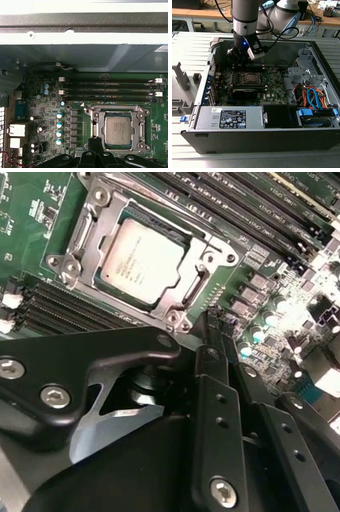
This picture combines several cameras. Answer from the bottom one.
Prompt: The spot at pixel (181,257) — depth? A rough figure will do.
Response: 193 mm.

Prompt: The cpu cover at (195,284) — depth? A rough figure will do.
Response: 206 mm.

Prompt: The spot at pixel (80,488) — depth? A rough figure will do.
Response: 62 mm.

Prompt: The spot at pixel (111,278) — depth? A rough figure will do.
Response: 202 mm.

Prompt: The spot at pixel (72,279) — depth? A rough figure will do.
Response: 211 mm.

